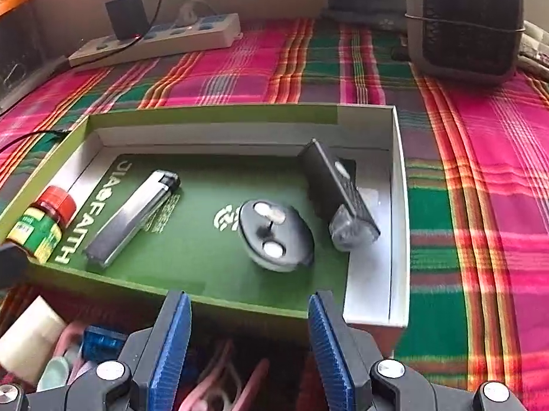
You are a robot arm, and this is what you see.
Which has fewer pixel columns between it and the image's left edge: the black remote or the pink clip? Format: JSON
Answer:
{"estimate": "the pink clip"}
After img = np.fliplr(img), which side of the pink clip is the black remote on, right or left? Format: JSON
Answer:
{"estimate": "left"}
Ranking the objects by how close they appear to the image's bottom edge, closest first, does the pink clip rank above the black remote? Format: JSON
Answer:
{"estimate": "yes"}
